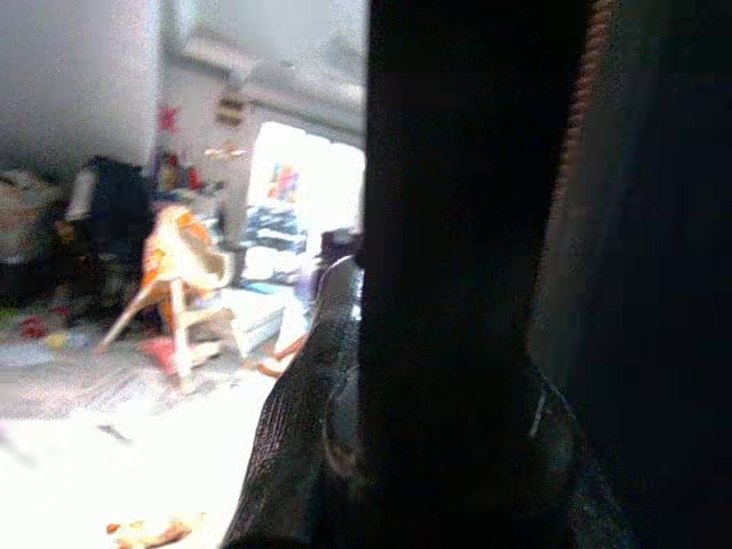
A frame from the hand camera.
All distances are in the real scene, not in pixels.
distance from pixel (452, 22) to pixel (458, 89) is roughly 0.008 m
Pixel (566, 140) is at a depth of 0.064 m.
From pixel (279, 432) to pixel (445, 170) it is 0.041 m.
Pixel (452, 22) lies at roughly 0.060 m from the camera.
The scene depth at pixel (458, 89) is 0.062 m.
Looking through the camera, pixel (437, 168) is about 0.063 m away.
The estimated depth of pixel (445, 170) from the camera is 0.063 m.
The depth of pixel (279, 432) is 0.061 m.
